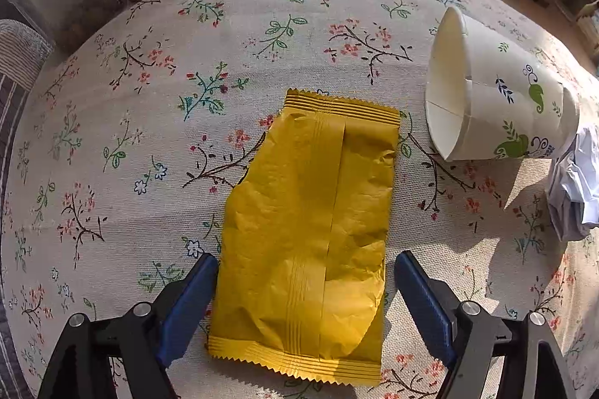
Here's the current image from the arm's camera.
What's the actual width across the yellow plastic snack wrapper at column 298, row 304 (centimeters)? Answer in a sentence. The width of the yellow plastic snack wrapper at column 298, row 304 is 6.9 cm.
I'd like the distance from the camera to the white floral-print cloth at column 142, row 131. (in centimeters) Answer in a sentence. Relative to the camera, the white floral-print cloth at column 142, row 131 sits at a depth of 12.6 cm.
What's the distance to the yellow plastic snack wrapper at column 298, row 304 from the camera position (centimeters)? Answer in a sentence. The yellow plastic snack wrapper at column 298, row 304 is at a depth of 9.4 cm.
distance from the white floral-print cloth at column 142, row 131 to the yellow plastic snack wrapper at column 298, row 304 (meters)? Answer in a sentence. distance from the white floral-print cloth at column 142, row 131 to the yellow plastic snack wrapper at column 298, row 304 is roughly 0.125 m
